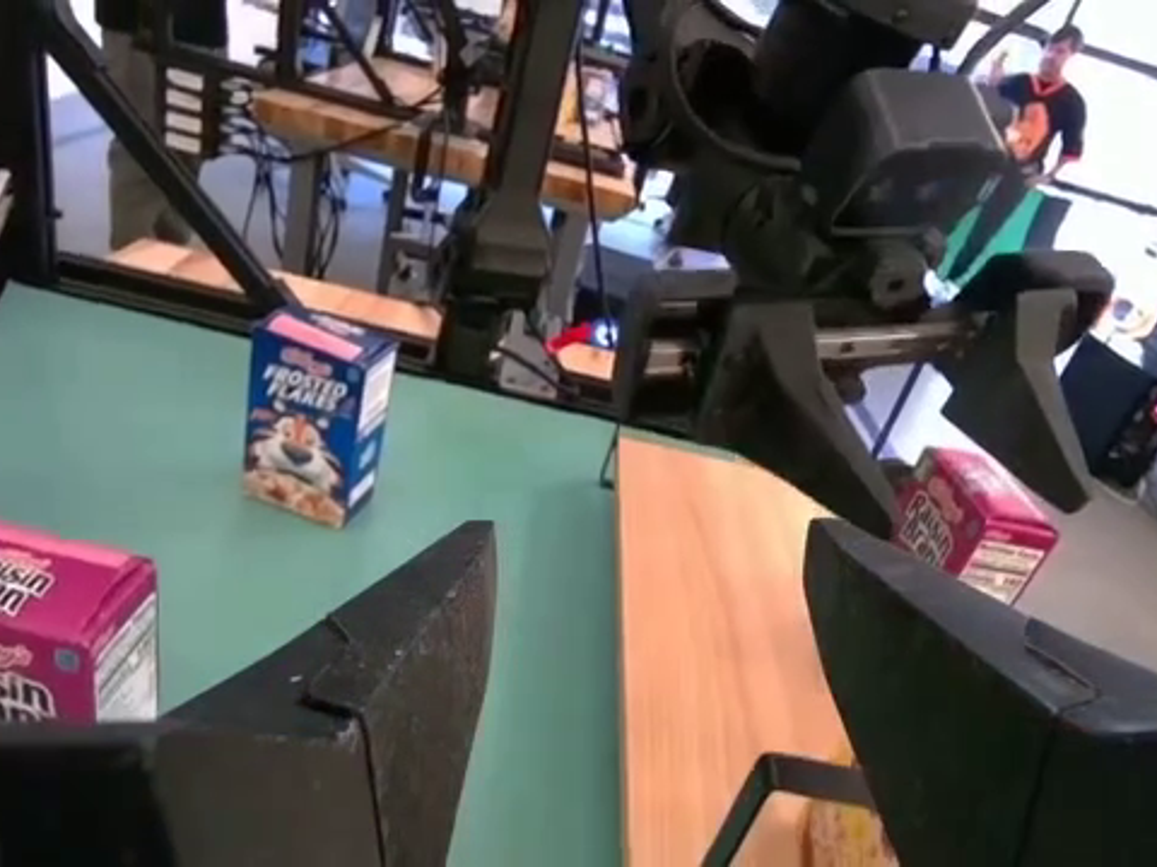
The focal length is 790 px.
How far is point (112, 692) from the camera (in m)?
0.268
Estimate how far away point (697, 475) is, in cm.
58.8
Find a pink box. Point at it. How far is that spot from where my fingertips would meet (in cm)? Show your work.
Where the fingertips would meet: pixel (675, 559), depth ≈ 10.9 cm
Pink box: pixel (962, 521), depth ≈ 38.8 cm
Ahead = object depth − fingertip depth = 38.8 − 10.9 = 27.9 cm
Right of the fingertips ≈ 17.1 cm
Down from the fingertips ≈ 2.9 cm
Total distance = √(ahead² + right² + down²) = √(27.9² + 17.1² + 2.9²) = 32.9 cm
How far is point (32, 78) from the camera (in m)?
0.566
